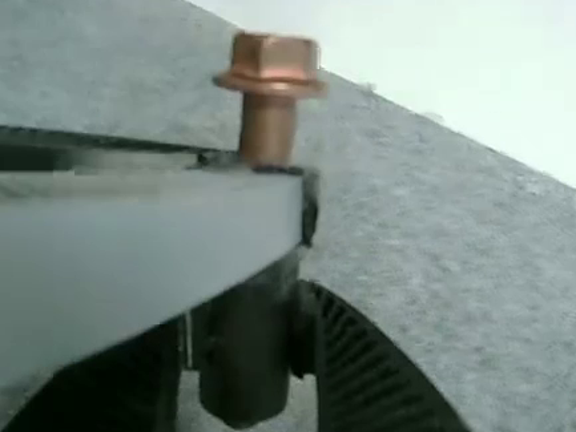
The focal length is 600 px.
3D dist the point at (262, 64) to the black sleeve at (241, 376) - 5.9 centimeters
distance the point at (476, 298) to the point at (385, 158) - 14.3 centimeters
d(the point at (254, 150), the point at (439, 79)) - 40.7 centimeters
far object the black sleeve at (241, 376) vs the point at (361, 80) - the point at (361, 80)
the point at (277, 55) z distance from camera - 10.2 centimeters
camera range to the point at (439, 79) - 48.1 centimeters
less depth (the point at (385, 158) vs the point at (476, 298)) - the point at (476, 298)
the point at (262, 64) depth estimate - 10.2 centimeters
